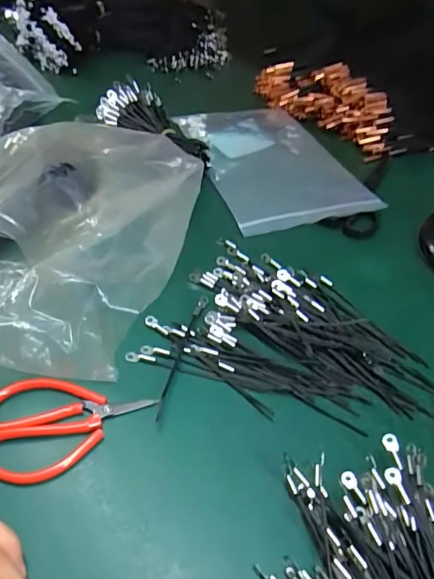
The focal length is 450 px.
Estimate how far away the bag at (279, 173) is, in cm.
51.0
